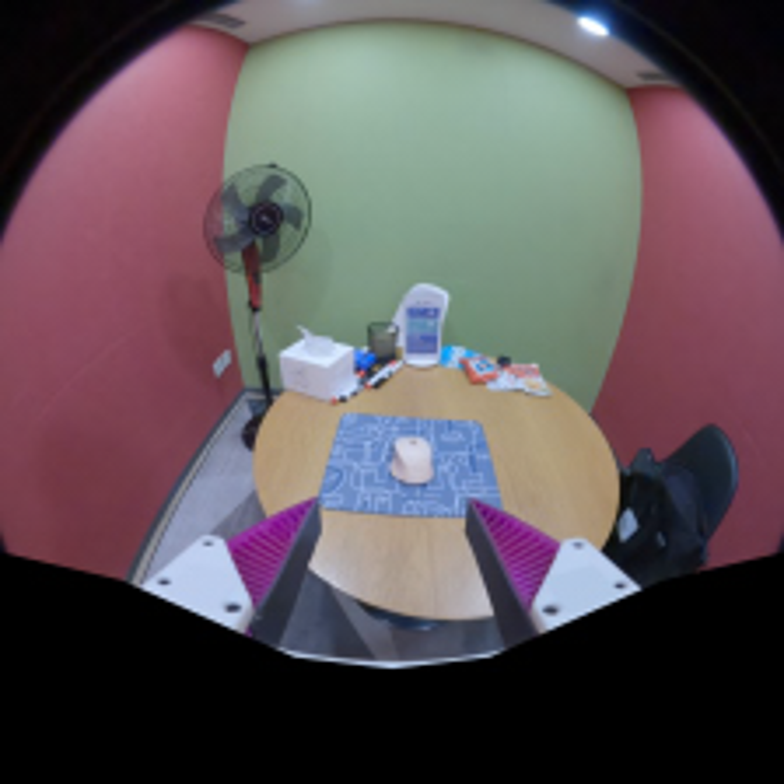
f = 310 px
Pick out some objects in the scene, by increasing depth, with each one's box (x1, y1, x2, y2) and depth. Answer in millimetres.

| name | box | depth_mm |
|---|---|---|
| white computer mouse | [388, 438, 434, 483] | 496 |
| blue patterned mat | [318, 413, 500, 518] | 505 |
| white tissue box | [280, 340, 357, 399] | 683 |
| snack packet | [486, 371, 522, 392] | 792 |
| snack packet | [458, 354, 500, 385] | 812 |
| dark mesh pen holder | [368, 322, 399, 360] | 822 |
| white electronic device | [402, 301, 441, 368] | 839 |
| black standing fan | [203, 164, 312, 448] | 888 |
| snack packet | [441, 346, 480, 368] | 918 |

